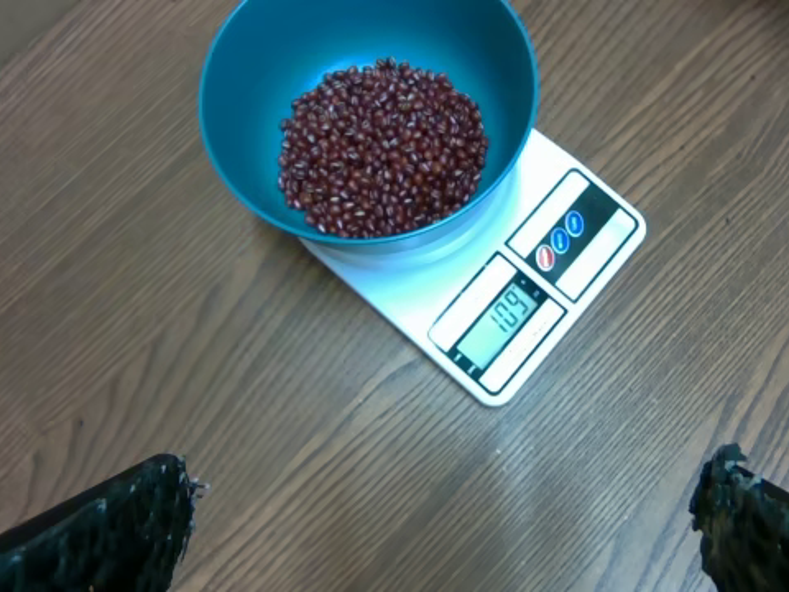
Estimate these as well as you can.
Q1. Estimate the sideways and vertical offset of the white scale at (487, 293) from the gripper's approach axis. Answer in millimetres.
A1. 22 right and 65 down

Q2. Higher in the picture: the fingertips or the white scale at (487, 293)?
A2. the white scale at (487, 293)

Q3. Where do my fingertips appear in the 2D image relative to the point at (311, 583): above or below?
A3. above

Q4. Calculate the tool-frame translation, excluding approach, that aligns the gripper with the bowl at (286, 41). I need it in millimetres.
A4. 93 left and 70 up

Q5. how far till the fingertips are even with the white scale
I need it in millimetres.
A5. 214

